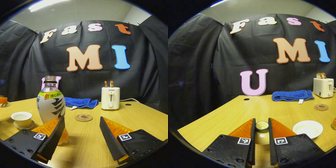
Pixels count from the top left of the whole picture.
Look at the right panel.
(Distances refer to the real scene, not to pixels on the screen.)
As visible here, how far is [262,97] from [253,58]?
0.43 metres

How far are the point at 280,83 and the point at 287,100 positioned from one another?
0.841ft

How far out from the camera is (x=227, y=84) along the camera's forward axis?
0.81m

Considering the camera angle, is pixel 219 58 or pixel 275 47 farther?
pixel 219 58

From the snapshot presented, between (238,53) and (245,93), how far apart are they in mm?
505

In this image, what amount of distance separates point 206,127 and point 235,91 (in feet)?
1.95

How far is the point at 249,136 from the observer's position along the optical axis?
0.261ft

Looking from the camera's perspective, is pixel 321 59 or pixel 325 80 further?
pixel 321 59

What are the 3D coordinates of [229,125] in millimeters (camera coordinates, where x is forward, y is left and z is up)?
(254, 98, -189)

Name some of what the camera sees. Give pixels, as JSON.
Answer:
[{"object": "pale teacup lid", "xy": [262, 127]}, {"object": "uncovered teacup", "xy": [307, 129]}]

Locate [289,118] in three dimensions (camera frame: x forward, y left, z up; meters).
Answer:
(0.256, -0.152, -0.168)

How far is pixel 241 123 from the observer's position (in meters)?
0.27

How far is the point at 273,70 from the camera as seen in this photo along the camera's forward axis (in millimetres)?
668

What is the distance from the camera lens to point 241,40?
0.72 metres

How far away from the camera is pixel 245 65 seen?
754mm

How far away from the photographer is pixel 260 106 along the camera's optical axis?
1.452 feet

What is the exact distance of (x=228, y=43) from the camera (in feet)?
2.55

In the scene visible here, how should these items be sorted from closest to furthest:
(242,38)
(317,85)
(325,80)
(325,80) < (317,85) < (242,38)
